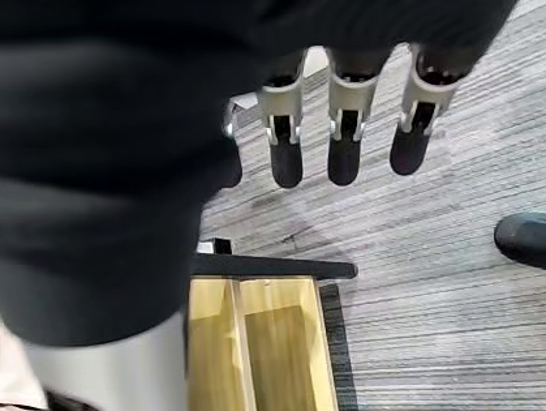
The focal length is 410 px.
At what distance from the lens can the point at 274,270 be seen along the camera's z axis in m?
0.517

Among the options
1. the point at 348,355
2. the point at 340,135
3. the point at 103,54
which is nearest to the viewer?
the point at 103,54

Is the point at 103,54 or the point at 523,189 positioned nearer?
the point at 103,54

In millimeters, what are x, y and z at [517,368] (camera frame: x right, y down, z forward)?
(332, 220, 536)

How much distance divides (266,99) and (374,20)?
7.9cm

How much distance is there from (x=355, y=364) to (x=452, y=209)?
0.294 m

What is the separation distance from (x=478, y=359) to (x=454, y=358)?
0.033m

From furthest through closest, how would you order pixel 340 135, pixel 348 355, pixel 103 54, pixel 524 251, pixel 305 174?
pixel 305 174
pixel 348 355
pixel 524 251
pixel 340 135
pixel 103 54

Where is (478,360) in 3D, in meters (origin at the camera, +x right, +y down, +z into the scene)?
(0.293, 0.220, 0.563)

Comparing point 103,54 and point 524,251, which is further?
point 524,251

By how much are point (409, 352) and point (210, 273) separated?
38.1 cm

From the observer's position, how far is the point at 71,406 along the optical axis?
2.28 inches

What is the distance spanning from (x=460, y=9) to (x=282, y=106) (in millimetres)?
81

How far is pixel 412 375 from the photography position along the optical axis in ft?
2.005

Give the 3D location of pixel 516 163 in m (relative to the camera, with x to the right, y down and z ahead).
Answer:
(0.332, -0.054, 0.581)

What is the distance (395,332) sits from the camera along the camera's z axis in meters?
0.638

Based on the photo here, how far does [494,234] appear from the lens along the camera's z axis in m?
0.576

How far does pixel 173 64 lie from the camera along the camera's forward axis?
0.162ft

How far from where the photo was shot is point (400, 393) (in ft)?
2.025

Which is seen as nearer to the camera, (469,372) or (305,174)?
(469,372)

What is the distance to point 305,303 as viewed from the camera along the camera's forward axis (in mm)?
620

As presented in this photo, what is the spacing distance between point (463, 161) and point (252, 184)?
1.299 ft

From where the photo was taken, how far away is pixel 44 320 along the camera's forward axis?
53 millimetres
